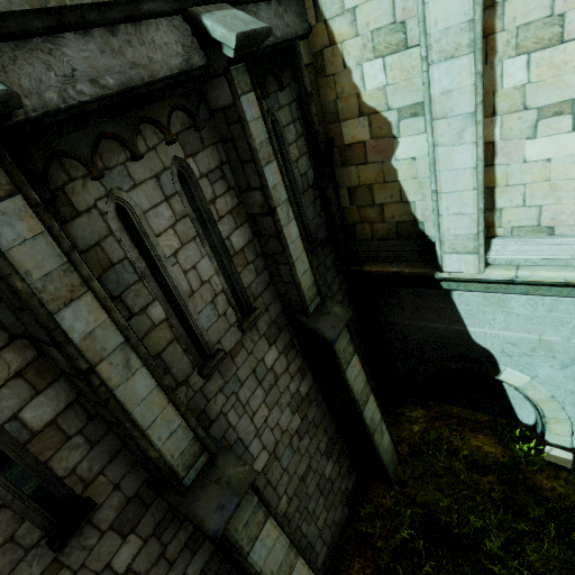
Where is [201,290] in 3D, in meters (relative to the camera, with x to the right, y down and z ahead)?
(-1.17, 0.04, 4.82)

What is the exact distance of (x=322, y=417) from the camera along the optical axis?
7.48 metres

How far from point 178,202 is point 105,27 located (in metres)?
1.81

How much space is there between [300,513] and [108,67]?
7.54m

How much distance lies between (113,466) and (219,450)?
1235mm

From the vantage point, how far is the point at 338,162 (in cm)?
724

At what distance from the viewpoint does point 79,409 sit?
3570 mm

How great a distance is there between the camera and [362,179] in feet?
23.6

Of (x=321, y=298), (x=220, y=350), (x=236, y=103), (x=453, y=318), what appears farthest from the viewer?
(x=453, y=318)

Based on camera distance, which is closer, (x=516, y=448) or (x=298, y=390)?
(x=298, y=390)

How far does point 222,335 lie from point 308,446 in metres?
3.31

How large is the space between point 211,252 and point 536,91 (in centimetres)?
513

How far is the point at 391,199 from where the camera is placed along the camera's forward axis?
23.3ft

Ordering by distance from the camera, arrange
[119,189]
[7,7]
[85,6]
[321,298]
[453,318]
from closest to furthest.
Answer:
[7,7], [85,6], [119,189], [321,298], [453,318]

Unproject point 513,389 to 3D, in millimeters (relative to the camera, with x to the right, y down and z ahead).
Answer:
(5182, 2343, 8467)

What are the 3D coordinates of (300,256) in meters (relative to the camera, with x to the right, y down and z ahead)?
(0.20, -0.51, 5.94)

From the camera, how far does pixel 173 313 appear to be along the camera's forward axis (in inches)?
178

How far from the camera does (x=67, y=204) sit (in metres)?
3.37

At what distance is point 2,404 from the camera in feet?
9.94

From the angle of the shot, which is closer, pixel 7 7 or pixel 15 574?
pixel 7 7

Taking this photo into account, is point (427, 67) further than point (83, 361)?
Yes

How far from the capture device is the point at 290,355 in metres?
6.58

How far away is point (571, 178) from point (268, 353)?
17.5ft
